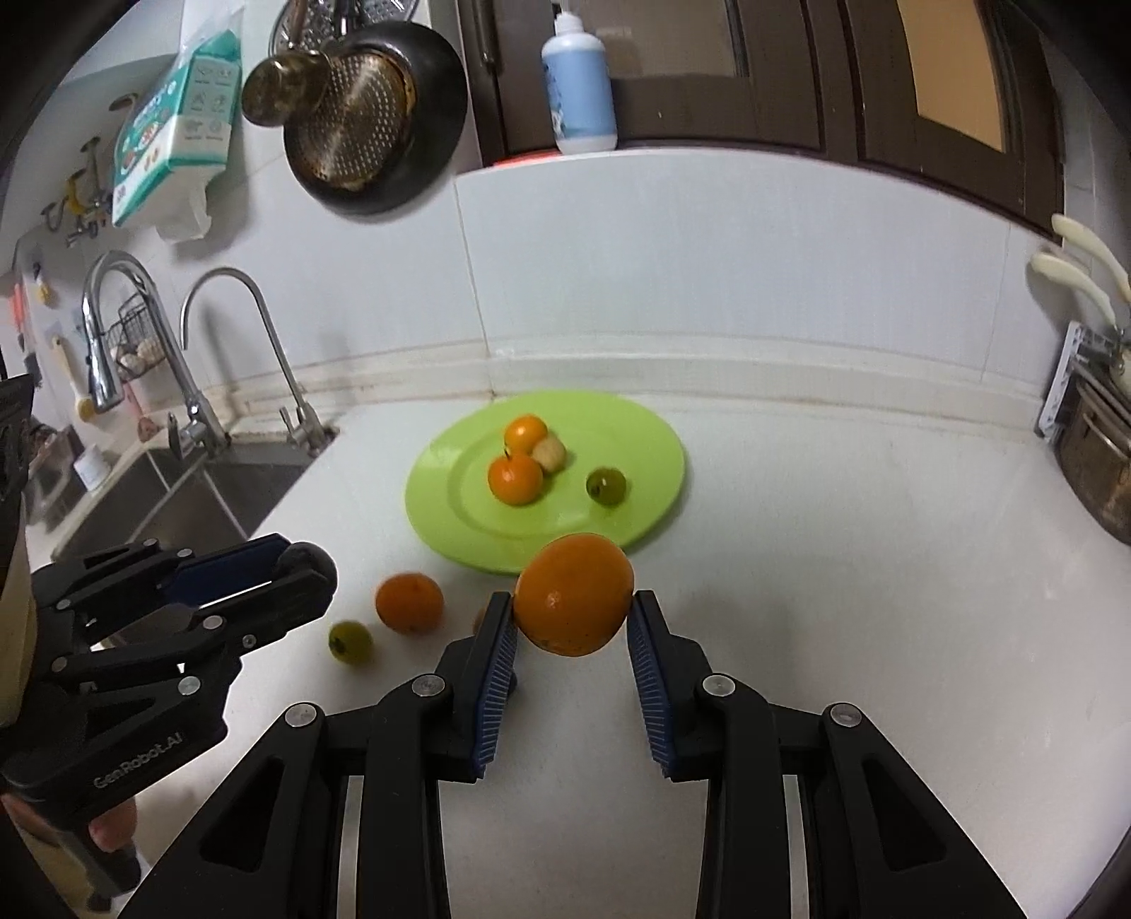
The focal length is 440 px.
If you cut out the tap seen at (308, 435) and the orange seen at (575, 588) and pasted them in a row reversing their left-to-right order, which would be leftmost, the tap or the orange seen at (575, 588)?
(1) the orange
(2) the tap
1
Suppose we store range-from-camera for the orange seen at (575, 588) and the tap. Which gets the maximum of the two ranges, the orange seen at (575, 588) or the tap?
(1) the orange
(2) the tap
2
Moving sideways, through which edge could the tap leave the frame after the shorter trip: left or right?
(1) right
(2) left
2
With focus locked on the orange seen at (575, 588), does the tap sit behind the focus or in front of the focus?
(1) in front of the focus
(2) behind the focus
2
